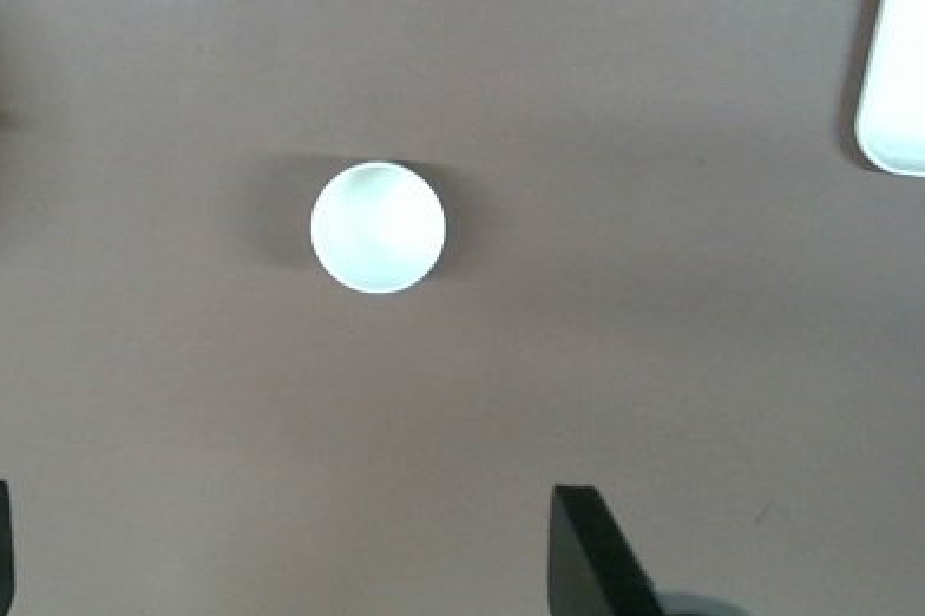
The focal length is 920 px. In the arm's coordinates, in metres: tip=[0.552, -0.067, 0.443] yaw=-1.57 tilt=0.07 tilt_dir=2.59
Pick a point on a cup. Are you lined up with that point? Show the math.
Cup: pixel (381, 220)
Going straight down, the gripper lands at: (344, 202)
Gap right in the image ≈ 0.022 m
Gap up in the image ≈ -0.012 m
Image right, in the arm's axes = (cos(yaw), sin(yaw)) = (cos(-1.57), sin(-1.57)) = (0.001, -1.000)
Image up, in the arm's axes = (-sin(yaw), cos(yaw)) = (1.000, 0.001)
Move = gap right × image right + gap up × image up = 0.022 × (0.001, -1.000) + (-0.012) × (1.000, 0.001) = (-0.012, -0.022) m
Goal = tip + move = (0.552, -0.067) + (-0.012, -0.022) = (0.540, -0.089) m
Distance to move = √((-0.012)² + (-0.022)²) = 0.025 m
Lined up (within 0.02 m)? 0.025 ≥ 0.02, so no
